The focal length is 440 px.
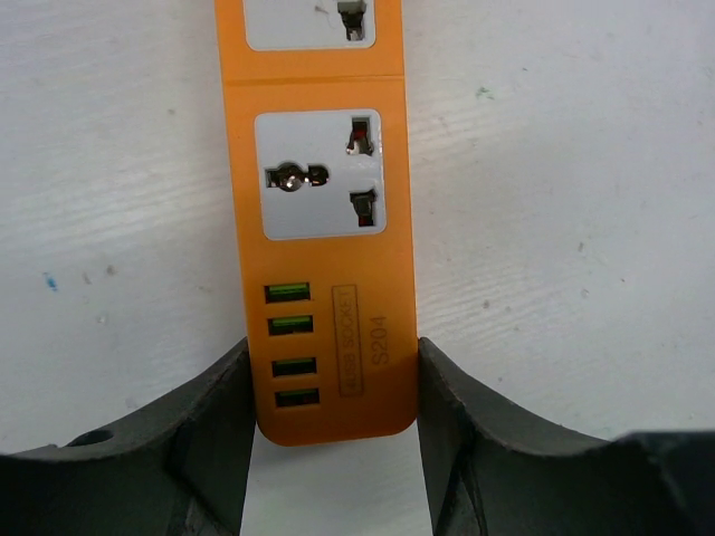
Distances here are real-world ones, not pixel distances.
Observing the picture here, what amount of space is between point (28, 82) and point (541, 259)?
18.2 cm

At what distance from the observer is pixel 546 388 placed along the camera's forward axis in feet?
0.57

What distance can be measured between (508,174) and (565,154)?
0.080 ft

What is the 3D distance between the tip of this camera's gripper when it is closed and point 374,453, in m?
0.05

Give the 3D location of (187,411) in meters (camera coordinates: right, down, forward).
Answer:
(-0.035, 0.028, 0.086)

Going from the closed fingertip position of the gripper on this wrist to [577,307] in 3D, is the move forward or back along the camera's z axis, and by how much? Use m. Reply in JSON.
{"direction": "forward", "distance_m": 0.025}

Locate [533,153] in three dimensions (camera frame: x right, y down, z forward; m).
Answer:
(0.063, -0.044, 0.161)

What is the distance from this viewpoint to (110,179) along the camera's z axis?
13.8 centimetres

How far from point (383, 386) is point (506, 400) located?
0.149ft

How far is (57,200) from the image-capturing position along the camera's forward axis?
136 mm

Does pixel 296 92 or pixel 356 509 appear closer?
pixel 296 92

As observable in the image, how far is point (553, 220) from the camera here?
16.6cm

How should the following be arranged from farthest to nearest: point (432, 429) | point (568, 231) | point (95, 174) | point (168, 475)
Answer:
point (568, 231), point (95, 174), point (432, 429), point (168, 475)

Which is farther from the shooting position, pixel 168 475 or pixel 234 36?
pixel 234 36

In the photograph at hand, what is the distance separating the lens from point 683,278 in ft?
0.59

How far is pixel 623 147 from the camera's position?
0.17m

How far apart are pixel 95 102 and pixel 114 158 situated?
18mm

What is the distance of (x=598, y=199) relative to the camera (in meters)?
0.17

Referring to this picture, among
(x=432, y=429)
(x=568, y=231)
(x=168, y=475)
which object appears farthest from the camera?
(x=568, y=231)

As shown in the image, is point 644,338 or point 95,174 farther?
point 644,338

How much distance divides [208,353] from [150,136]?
7.4cm

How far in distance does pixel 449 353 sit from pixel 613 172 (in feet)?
0.31

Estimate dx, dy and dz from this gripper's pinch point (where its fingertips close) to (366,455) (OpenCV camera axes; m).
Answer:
(0.009, 0.046, 0.017)

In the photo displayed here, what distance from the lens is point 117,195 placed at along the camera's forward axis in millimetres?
139

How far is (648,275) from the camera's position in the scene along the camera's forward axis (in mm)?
176

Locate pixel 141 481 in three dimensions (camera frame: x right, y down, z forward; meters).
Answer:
(-0.032, 0.030, 0.062)

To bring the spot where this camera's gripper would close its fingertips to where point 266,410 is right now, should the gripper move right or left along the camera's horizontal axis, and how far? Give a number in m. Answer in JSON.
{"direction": "left", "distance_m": 0.020}
